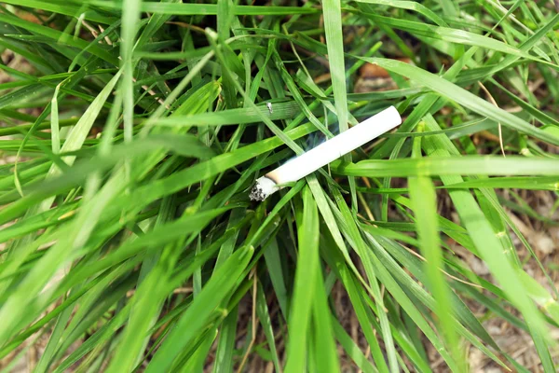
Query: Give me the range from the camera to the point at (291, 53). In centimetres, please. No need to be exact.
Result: 31
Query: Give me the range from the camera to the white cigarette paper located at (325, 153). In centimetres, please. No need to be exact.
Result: 23
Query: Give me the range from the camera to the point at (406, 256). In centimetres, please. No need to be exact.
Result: 25
